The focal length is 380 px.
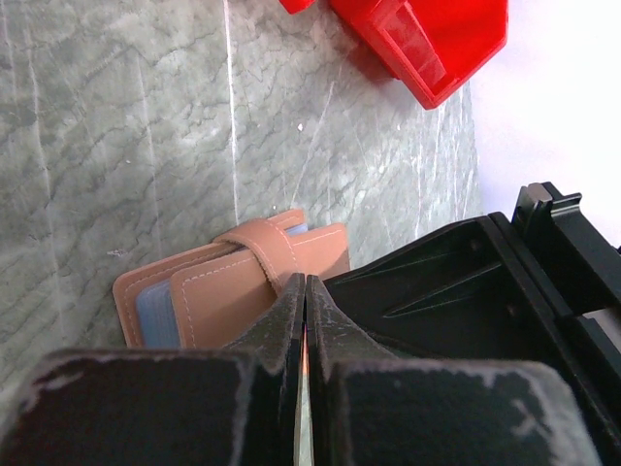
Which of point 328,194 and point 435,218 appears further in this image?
point 435,218

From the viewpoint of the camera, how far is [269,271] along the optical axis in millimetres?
145

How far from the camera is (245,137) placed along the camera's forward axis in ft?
0.561

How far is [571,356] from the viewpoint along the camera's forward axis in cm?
10.8

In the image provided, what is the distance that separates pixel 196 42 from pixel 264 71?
0.039 m

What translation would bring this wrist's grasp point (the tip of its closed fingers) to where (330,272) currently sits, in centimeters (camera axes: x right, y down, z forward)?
(0.9, -0.1, 3.2)

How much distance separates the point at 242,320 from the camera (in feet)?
0.445

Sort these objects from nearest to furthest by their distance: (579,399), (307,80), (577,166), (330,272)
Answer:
(579,399) → (330,272) → (307,80) → (577,166)

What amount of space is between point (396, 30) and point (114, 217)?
181mm

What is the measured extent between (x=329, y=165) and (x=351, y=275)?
0.089 m

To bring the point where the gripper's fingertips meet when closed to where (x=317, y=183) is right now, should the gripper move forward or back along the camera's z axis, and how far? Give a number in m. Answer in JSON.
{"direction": "forward", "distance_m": 0.069}

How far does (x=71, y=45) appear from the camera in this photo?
0.368 feet

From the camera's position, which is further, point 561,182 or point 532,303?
point 561,182

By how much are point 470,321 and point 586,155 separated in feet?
1.653

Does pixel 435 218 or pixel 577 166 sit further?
pixel 577 166

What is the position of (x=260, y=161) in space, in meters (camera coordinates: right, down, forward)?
(-0.023, -0.035, 0.180)

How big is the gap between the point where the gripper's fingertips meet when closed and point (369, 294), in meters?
0.024

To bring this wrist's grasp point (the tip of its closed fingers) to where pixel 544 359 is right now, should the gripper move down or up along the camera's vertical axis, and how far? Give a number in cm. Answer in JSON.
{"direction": "down", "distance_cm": 2.0}

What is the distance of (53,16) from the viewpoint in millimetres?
108

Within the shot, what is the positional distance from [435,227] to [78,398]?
0.392m

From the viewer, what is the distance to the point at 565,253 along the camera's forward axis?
12.5cm

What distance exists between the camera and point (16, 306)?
0.339ft

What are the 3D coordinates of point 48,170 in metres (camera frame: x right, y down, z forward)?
(-0.075, -0.019, 0.108)

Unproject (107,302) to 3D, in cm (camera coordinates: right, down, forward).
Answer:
(-6.6, 2.2, 12.3)

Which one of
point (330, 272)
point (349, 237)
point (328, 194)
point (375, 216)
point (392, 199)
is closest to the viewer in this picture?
point (330, 272)

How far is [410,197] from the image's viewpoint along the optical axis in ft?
1.104

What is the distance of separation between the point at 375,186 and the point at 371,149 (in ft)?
0.089
